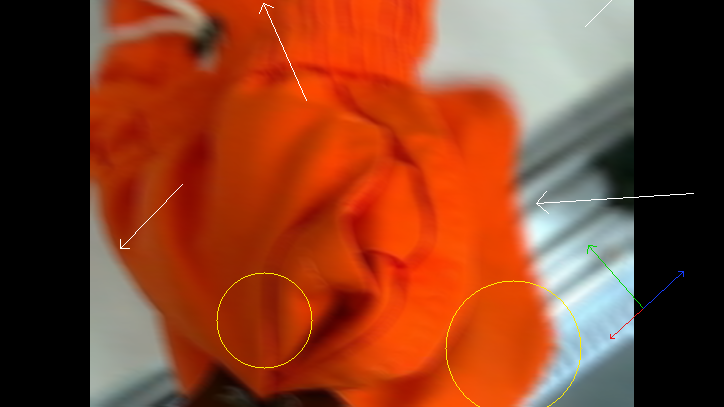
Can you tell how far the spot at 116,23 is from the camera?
41 cm
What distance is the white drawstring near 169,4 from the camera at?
39 cm
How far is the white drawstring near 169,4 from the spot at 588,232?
33 cm
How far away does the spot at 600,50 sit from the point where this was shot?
54 cm
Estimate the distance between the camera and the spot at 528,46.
52 cm
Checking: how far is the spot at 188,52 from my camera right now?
39 cm
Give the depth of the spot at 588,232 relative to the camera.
50 cm
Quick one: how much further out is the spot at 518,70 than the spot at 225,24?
13 cm
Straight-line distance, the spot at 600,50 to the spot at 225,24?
30 cm
